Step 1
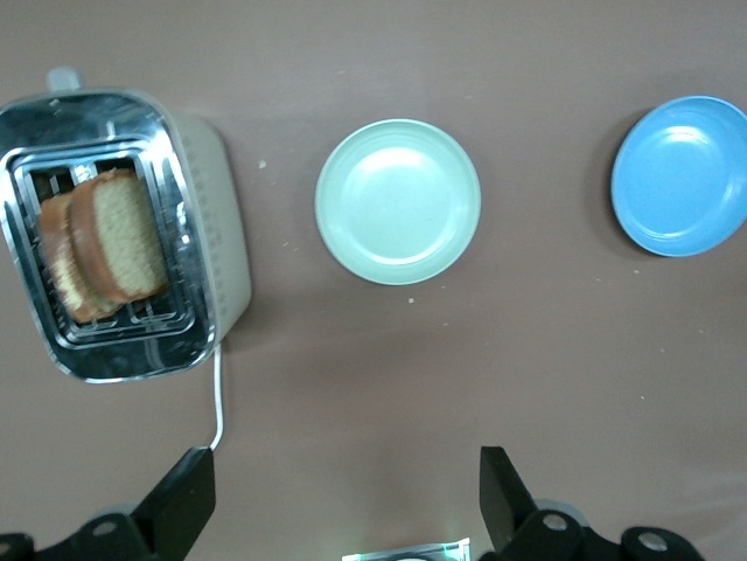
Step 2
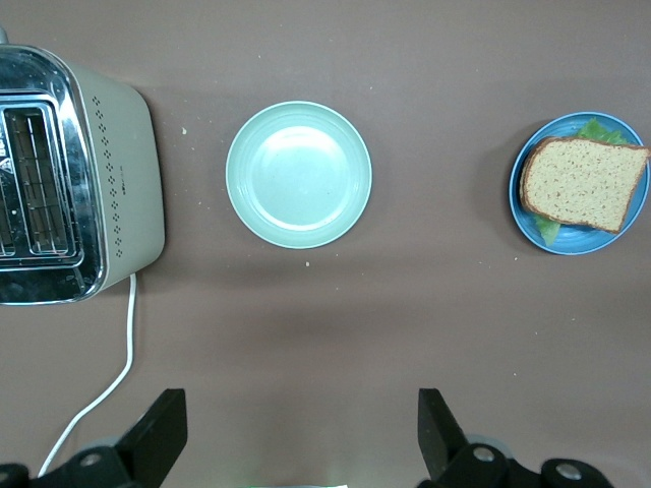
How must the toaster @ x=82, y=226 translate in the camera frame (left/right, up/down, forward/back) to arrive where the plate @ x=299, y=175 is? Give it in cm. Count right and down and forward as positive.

[+20.1, -8.0, +16.8]

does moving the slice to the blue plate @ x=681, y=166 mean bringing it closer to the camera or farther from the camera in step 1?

farther

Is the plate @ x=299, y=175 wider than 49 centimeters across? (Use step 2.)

No.

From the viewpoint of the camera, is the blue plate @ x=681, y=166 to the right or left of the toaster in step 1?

right

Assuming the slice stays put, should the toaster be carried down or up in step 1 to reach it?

down

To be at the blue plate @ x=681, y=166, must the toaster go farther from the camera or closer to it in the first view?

farther

